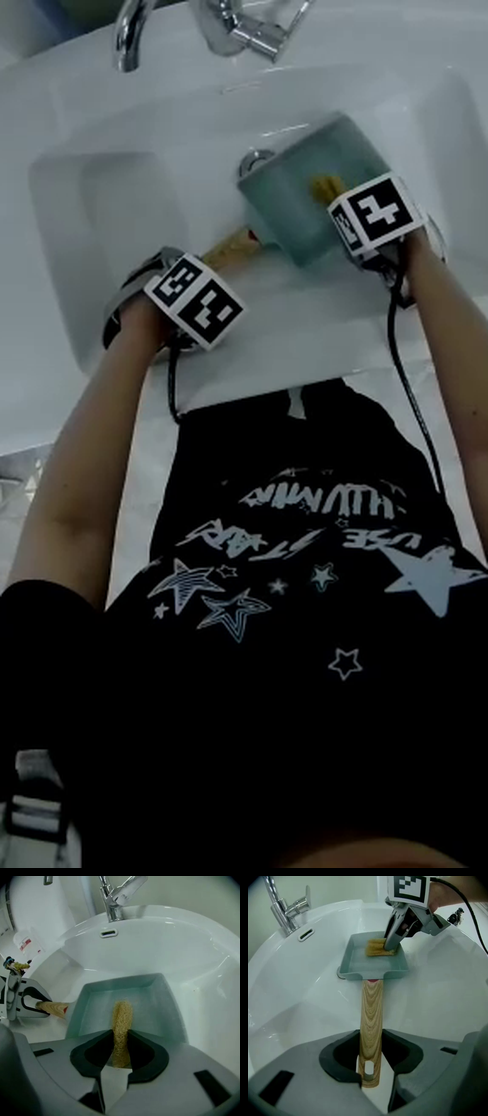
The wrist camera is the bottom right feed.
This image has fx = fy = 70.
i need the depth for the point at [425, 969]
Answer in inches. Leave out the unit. 7
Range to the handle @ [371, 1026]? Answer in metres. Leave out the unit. 0.09
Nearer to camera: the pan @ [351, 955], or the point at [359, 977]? point at [359, 977]
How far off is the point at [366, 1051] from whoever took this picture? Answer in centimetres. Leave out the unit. 8
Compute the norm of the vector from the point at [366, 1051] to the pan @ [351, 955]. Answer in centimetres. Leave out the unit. 25
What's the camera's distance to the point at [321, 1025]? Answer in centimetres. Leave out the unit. 13
